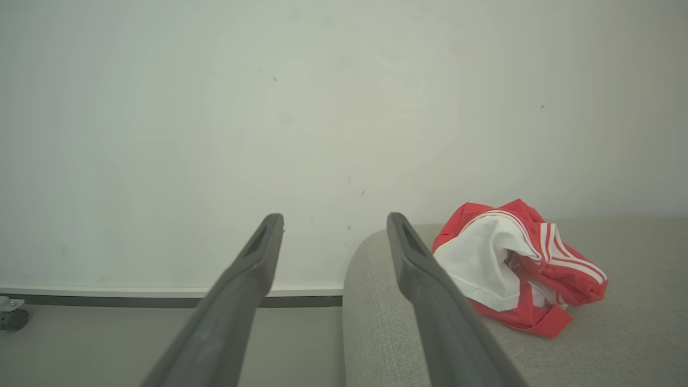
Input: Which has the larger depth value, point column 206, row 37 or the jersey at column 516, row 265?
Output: point column 206, row 37
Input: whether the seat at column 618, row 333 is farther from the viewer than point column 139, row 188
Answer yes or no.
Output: no
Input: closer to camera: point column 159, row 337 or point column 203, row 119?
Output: point column 203, row 119
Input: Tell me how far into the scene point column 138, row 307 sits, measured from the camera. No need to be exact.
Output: around 718 millimeters
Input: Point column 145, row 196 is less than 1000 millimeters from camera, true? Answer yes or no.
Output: yes
